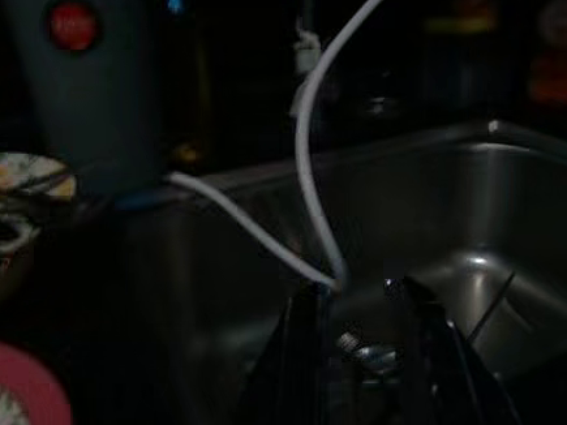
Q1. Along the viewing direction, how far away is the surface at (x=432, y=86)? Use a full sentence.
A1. The surface at (x=432, y=86) is at a depth of 73.4 centimetres.

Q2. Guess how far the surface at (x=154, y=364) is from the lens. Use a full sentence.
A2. The z-distance from the camera to the surface at (x=154, y=364) is 29.4 centimetres.

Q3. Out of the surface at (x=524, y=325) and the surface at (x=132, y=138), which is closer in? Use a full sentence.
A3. Checking the surface at (x=524, y=325) against the surface at (x=132, y=138), the one with less depth is the surface at (x=132, y=138).

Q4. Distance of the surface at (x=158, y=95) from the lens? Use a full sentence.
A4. From the viewpoint of this photo, the surface at (x=158, y=95) is 52.4 centimetres away.

